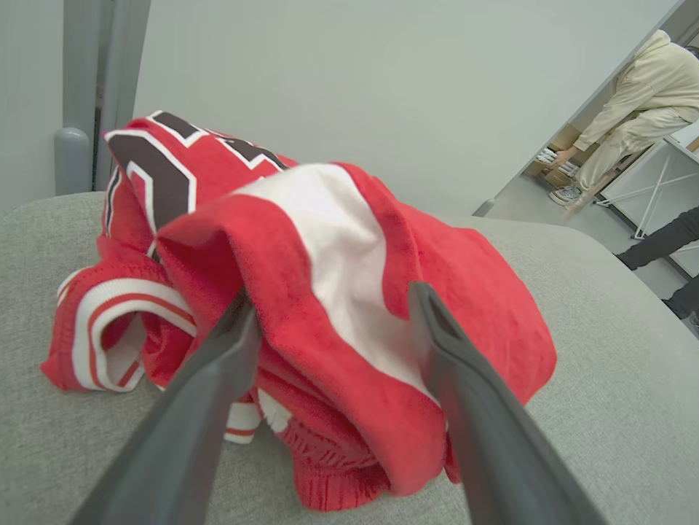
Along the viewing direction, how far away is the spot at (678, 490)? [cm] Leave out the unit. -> 34.4
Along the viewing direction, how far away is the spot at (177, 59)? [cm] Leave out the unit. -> 43.4
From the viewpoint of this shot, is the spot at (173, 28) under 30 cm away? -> No.
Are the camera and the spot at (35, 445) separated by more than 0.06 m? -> Yes.
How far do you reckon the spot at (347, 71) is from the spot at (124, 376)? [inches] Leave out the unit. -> 21.2
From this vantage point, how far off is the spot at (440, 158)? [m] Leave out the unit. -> 0.840
